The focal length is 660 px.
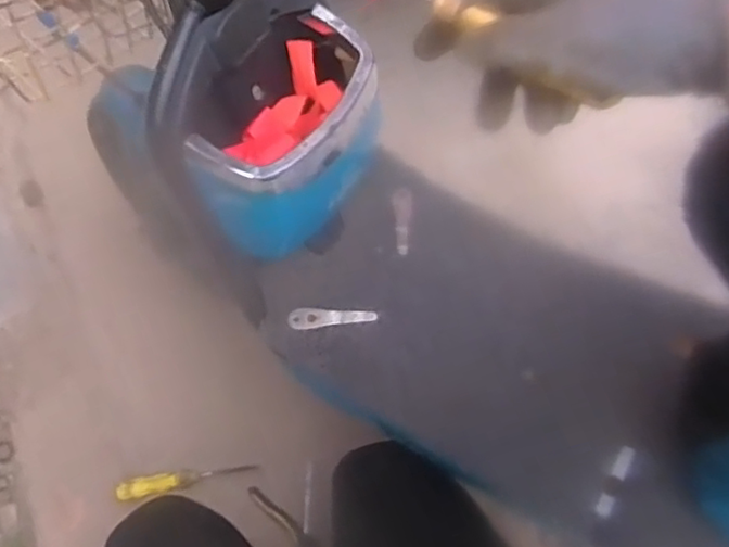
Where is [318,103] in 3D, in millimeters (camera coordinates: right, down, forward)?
(-44, -163, 638)

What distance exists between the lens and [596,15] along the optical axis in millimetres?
315

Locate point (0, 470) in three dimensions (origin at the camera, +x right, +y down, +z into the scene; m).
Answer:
(-0.565, 0.306, 1.030)

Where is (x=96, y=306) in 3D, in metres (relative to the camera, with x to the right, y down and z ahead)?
(-0.448, 0.055, 1.106)

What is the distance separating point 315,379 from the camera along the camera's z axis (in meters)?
0.74

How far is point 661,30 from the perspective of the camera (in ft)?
1.02

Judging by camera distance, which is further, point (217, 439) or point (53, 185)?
point (53, 185)

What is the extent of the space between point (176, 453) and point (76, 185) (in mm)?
563

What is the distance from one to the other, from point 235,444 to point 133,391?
0.586 ft

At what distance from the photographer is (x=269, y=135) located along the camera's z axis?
23.79 inches

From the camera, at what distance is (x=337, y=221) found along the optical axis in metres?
0.80

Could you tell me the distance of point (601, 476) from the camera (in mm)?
638

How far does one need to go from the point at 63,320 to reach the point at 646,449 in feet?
2.99

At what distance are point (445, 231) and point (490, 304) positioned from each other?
109 millimetres

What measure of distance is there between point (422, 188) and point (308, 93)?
224 mm

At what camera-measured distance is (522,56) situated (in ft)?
1.12

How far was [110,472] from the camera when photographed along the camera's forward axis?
3.213 feet

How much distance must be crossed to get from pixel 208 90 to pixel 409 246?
0.31 meters

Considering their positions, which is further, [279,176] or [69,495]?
[69,495]

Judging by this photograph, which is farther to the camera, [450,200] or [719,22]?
[450,200]

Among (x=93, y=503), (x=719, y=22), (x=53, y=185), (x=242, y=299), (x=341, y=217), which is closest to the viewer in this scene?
(x=719, y=22)

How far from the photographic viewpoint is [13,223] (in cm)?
121.2

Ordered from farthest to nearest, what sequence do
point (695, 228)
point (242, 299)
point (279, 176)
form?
point (242, 299)
point (279, 176)
point (695, 228)
